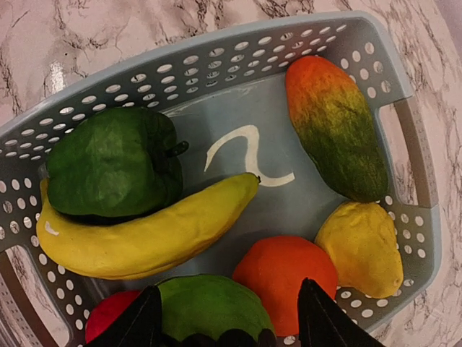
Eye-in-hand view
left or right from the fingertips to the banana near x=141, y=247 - left
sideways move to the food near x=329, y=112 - right: 6.8cm
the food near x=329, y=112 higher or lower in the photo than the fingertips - higher
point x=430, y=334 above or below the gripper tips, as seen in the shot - below
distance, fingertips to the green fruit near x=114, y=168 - 8.5cm
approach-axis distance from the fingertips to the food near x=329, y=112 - 9.2cm
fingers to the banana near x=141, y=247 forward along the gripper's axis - 3.3cm
